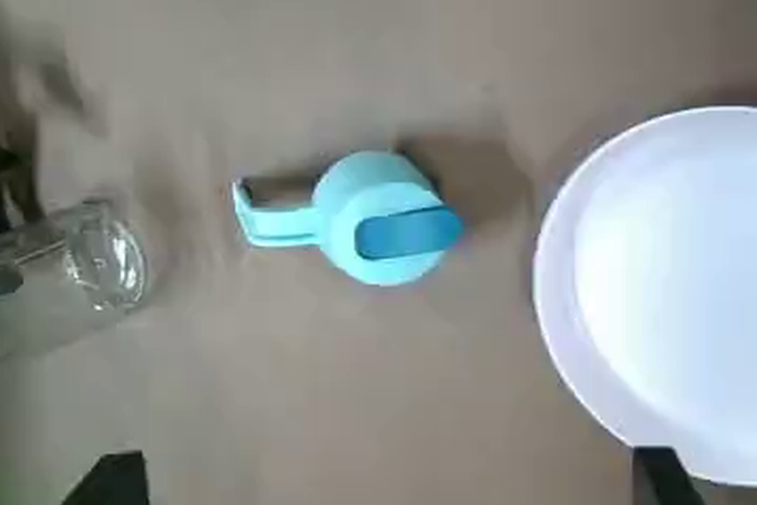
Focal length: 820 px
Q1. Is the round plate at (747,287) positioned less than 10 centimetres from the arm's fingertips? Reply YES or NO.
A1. NO

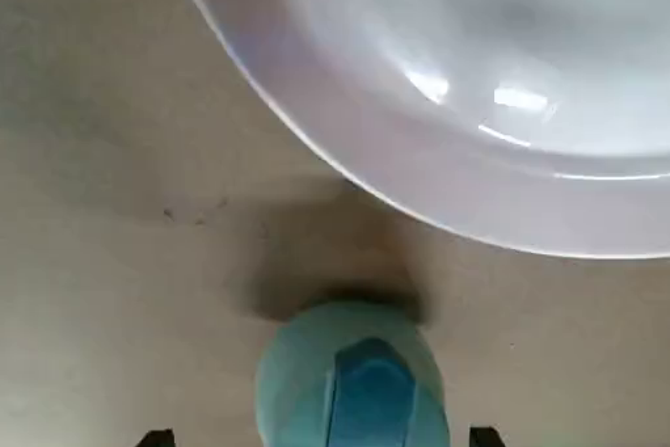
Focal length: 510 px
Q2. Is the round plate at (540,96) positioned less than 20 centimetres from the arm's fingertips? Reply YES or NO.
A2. YES

